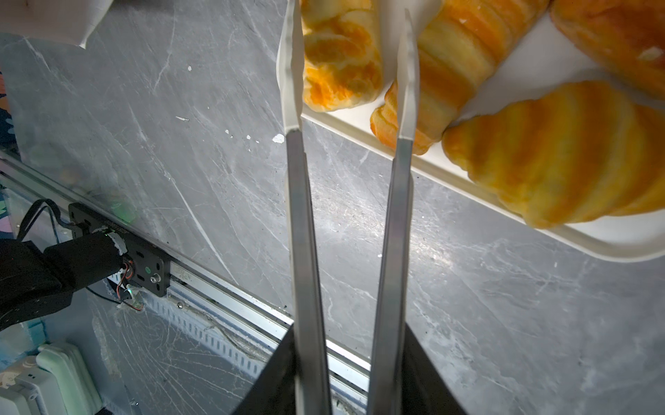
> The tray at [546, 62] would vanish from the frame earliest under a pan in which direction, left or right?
Left
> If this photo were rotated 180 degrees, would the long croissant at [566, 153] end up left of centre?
Yes
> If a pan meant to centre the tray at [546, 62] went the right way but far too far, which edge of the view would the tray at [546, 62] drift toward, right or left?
Left
